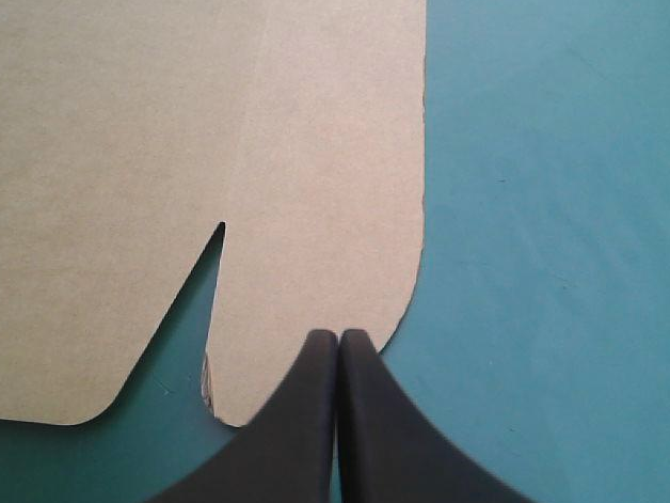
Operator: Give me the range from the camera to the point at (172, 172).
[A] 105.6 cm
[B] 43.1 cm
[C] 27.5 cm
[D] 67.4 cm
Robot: [C]
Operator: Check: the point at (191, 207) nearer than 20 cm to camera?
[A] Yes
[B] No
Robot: [B]
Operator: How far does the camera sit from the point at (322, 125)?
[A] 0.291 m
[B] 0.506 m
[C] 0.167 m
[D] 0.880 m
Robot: [A]
